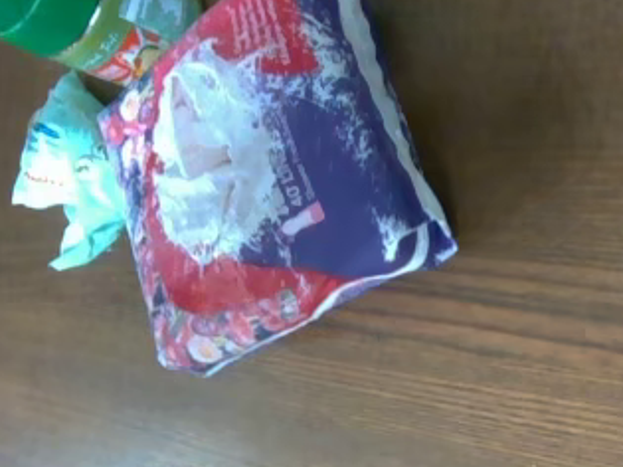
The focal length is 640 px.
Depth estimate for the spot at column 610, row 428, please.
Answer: 8.0 in
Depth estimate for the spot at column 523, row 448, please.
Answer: 8.7 in
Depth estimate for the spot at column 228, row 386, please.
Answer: 12.3 in
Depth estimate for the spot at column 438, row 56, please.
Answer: 10.5 in
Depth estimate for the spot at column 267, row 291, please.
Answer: 9.2 in
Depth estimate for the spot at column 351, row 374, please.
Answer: 10.7 in
